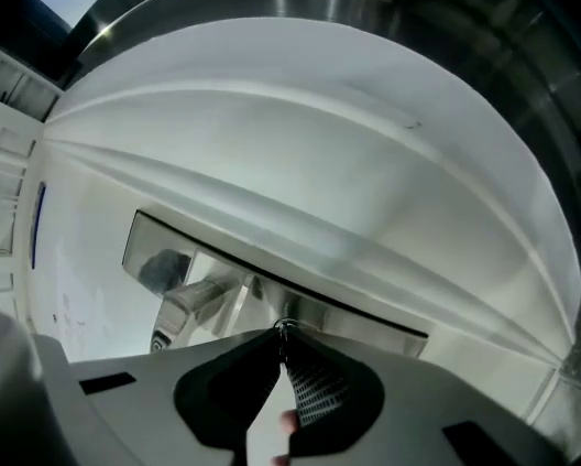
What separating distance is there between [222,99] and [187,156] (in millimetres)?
48

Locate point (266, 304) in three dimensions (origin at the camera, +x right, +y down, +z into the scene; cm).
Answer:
(-1.8, 5.5, 12.1)

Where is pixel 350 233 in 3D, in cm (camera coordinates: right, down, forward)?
(3.6, 0.0, 9.8)

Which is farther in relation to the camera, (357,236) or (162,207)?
(162,207)

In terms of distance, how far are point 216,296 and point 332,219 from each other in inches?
3.87

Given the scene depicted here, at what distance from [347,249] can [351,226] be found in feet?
0.047

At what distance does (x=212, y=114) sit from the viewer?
0.321 feet

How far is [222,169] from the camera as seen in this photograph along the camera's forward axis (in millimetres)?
103

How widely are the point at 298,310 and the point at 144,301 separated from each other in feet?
0.545

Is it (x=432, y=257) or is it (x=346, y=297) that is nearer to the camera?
(x=432, y=257)

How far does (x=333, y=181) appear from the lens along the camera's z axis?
0.095 metres

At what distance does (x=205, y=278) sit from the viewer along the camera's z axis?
12.2 cm

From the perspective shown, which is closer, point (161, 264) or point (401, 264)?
point (401, 264)

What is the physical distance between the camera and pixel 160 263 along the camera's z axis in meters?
0.132

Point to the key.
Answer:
[283,327]

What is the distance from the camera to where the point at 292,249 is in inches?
4.06

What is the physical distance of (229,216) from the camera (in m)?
0.106

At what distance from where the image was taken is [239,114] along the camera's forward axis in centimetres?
9.6
